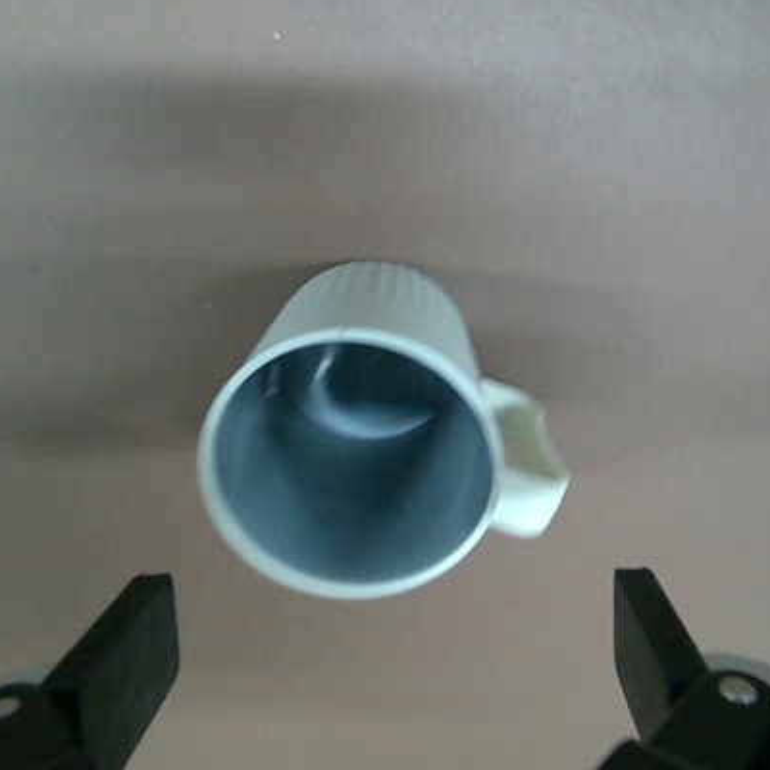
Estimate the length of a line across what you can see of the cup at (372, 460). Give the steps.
True span ~ 8.5 cm
Endpoints: (265, 332), (456, 561)
Span in pixels = sqrt((456 - 265)**2 + (561 - 332)**2) = 298 px
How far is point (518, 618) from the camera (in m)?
0.326
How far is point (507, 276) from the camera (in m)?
0.280
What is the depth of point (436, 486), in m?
0.246
